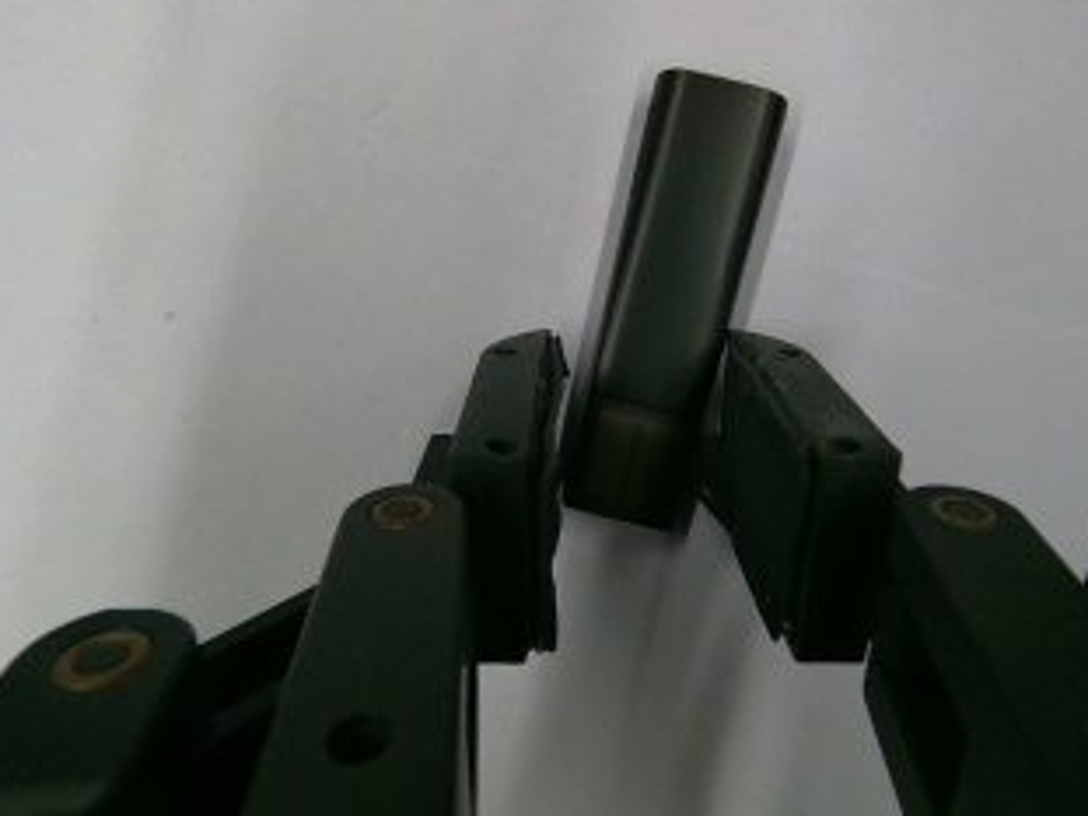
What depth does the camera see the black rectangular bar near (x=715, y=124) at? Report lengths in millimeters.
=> Roughly 93 millimeters.
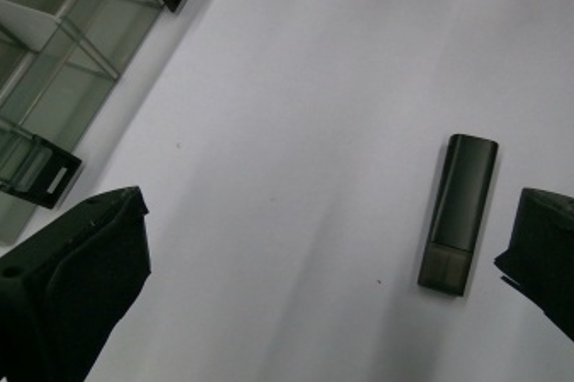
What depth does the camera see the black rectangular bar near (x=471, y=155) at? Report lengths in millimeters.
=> Roughly 142 millimeters.
